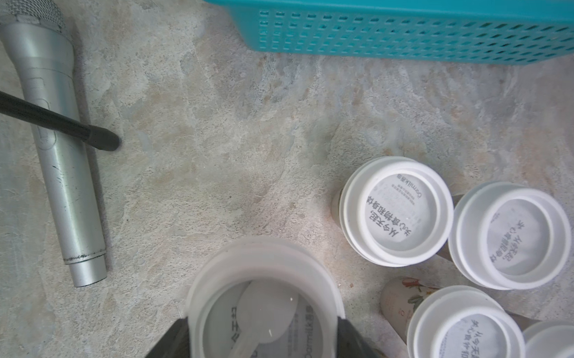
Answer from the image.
How far would I have to move to get from the black tripod leg at [31, 111] to the silver microphone at [71, 193] in a straight line? Report lengths in centimeters.
6.3
How far is pixel [496, 141] from pixel [321, 24]? Report lengths in centimeters.
20.7
Camera-to-pixel [276, 1] range? Report lengths in centimeters.
13.8
